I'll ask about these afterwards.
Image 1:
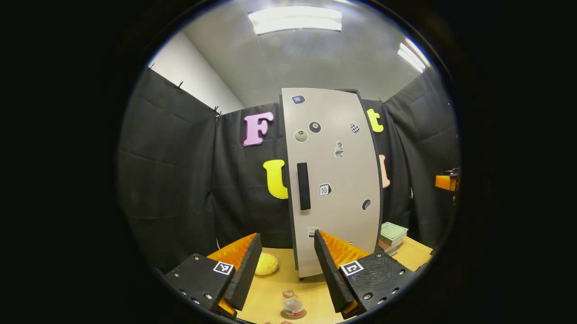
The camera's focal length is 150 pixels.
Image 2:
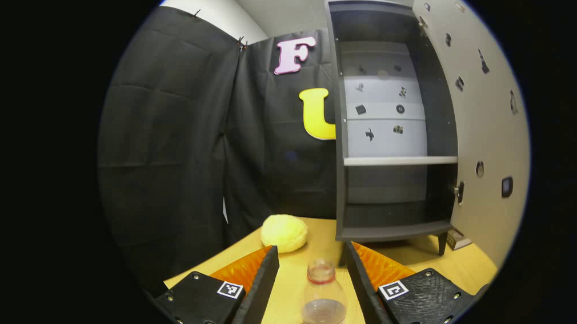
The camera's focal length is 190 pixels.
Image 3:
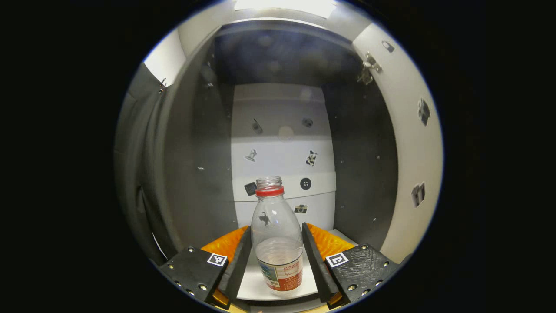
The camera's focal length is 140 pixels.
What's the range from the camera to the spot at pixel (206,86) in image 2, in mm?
Approximately 1022 mm

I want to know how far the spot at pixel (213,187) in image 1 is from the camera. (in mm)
Approximately 1146 mm

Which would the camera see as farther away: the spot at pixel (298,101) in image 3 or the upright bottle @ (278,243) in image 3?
The spot at pixel (298,101) in image 3

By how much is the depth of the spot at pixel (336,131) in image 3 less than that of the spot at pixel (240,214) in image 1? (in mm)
673 mm

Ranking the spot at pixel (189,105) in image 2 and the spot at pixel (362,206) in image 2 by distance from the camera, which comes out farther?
The spot at pixel (189,105) in image 2

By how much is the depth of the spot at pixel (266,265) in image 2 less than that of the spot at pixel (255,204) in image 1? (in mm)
916 mm

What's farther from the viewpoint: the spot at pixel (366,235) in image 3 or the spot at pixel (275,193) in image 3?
The spot at pixel (366,235) in image 3

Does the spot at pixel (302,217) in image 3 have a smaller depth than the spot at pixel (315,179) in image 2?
Yep

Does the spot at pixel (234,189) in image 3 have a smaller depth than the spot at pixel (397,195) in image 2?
Yep

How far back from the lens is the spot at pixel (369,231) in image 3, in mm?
Approximately 219 mm

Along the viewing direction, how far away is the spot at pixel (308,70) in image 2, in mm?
Approximately 957 mm

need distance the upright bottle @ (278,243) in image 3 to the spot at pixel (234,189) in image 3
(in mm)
Approximately 259 mm

